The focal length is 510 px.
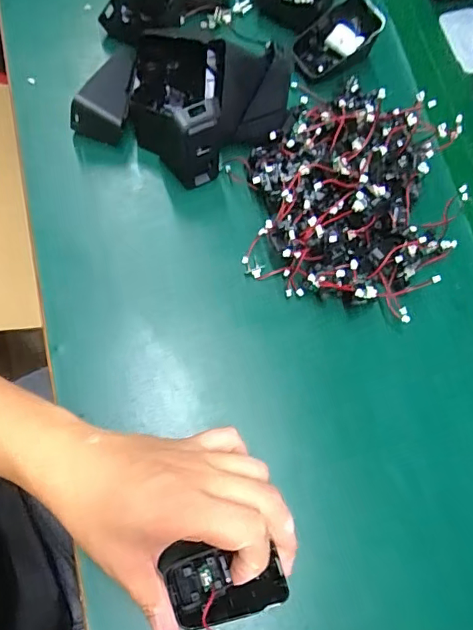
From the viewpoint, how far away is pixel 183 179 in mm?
436

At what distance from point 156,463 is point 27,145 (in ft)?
0.970

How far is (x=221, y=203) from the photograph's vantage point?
1.390ft

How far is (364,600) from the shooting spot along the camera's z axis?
371mm

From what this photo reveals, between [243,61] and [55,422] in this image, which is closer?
[55,422]

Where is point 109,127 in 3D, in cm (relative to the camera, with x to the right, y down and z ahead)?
(-10.5, -15.2, 42.2)

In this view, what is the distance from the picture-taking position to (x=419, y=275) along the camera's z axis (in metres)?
0.407

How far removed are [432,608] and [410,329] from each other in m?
0.201

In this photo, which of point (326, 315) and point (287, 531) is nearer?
point (287, 531)

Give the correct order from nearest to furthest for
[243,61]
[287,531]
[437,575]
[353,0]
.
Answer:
[287,531], [437,575], [243,61], [353,0]

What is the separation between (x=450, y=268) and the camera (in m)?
0.420

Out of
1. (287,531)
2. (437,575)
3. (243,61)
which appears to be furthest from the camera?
(243,61)

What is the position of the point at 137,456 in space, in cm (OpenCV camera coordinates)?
(-6.1, 8.7, 29.9)

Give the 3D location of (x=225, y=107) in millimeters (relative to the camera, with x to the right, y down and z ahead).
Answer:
(-10, -159, 409)

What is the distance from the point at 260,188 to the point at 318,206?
0.049 m

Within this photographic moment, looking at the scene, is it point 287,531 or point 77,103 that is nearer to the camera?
point 287,531

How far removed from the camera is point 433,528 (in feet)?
1.207

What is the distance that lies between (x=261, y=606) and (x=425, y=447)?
0.166 m

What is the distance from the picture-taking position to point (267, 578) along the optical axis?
1.001ft

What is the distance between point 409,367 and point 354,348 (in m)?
0.042

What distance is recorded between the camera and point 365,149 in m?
0.388

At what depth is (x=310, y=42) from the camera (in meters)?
0.469

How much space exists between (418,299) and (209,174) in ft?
0.635
